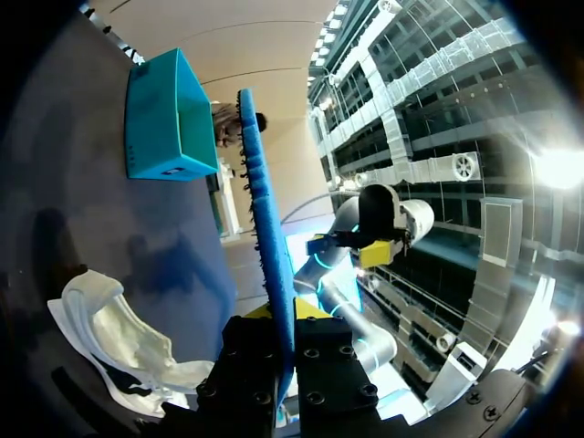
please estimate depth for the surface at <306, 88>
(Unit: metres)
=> 2.05
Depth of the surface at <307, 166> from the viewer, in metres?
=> 2.44
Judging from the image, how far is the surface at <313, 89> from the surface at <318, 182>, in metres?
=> 6.11
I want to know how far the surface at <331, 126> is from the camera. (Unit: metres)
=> 6.93
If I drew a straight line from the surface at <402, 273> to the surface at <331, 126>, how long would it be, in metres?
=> 6.12
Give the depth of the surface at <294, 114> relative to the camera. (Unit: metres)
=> 2.43
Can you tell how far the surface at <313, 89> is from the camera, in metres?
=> 6.26
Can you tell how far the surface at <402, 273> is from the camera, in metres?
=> 5.55
